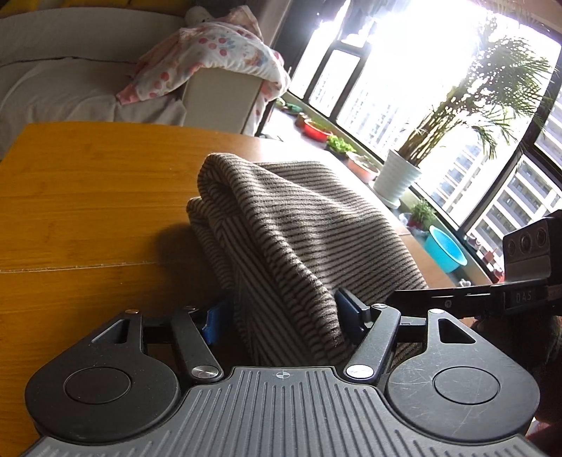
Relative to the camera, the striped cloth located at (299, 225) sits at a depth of 0.15 meters.
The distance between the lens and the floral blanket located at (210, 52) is 0.57 meters.
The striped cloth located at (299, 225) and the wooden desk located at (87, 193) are 0.20 meters apart.
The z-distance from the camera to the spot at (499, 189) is 1.48 meters.
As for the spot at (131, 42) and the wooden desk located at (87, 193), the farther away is the spot at (131, 42).
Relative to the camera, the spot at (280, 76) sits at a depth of 0.74 meters.
